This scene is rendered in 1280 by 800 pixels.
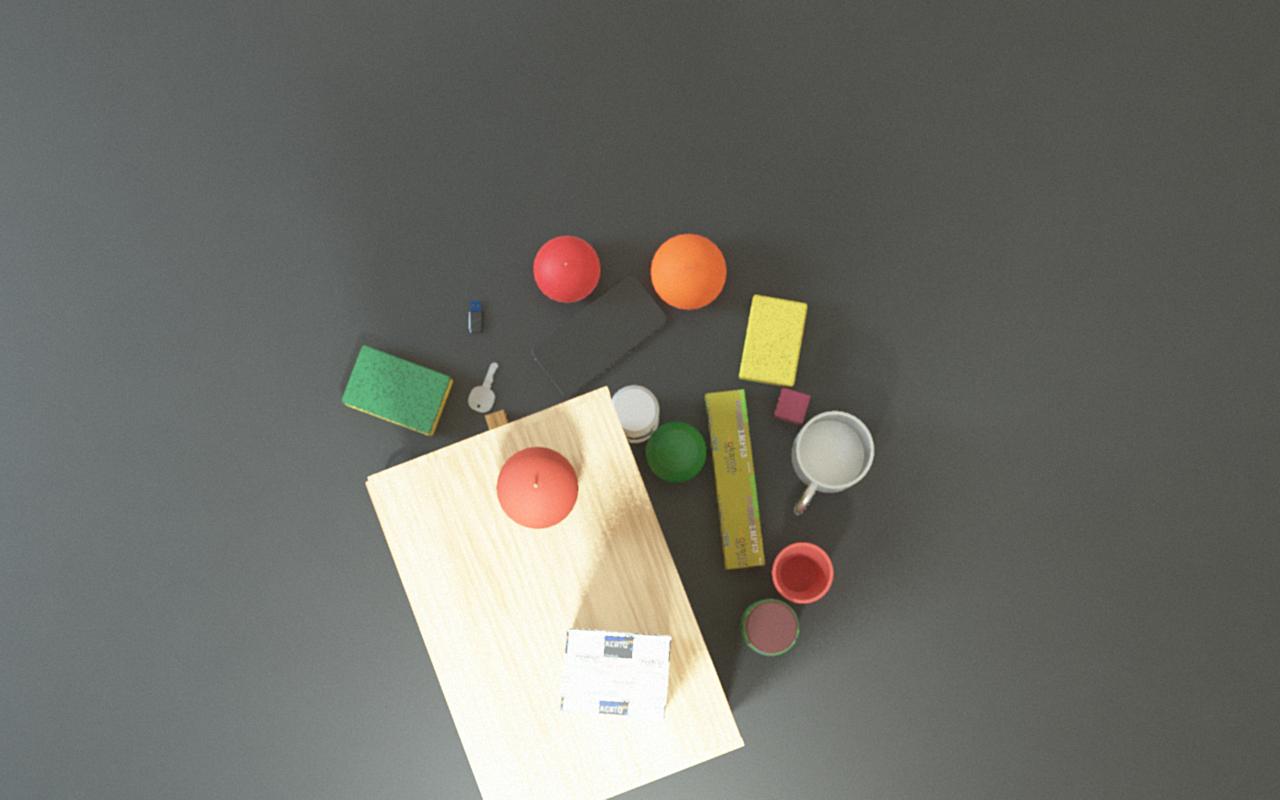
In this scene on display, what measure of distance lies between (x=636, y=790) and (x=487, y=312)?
0.558 metres

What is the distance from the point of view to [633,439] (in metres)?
2.861

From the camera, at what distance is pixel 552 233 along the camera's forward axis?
9.640 feet

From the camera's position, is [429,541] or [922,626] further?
[922,626]

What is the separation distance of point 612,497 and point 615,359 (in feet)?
2.005

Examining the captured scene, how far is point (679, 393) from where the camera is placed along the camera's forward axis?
115.07 inches

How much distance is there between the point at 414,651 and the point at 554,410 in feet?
2.155

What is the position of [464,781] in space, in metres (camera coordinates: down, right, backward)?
(0.422, -0.194, -2.888)

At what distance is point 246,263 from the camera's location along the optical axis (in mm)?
2936

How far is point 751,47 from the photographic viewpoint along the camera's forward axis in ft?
9.695

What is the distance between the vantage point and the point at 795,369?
9.491 feet

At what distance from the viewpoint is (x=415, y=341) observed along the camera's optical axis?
2.928 meters

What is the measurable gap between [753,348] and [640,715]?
82.8cm

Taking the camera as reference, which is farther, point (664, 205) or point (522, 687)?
point (664, 205)

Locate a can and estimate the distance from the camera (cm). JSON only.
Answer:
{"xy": [636, 412], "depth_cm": 278.7}

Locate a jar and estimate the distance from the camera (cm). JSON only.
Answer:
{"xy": [769, 627], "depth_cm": 279.6}

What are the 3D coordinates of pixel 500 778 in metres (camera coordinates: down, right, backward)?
(0.334, -0.123, -2.301)

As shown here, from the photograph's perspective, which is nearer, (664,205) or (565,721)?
(565,721)

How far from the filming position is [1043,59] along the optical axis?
2953mm
